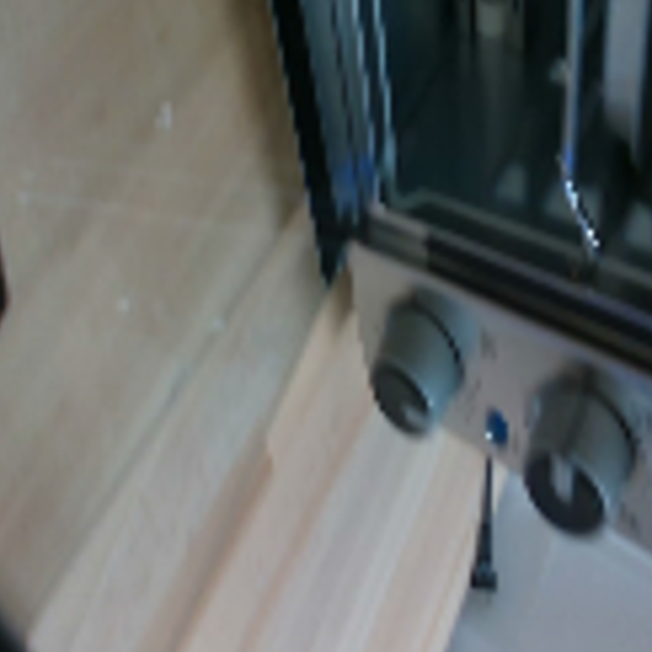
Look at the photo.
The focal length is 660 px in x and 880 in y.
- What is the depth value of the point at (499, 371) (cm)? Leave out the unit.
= 25.2
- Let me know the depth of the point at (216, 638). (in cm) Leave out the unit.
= 28.5
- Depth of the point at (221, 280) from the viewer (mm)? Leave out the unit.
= 234
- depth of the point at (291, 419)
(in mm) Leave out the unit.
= 297
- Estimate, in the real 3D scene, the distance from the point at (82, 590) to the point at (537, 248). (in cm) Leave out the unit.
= 17.4
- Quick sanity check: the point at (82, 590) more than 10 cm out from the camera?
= yes
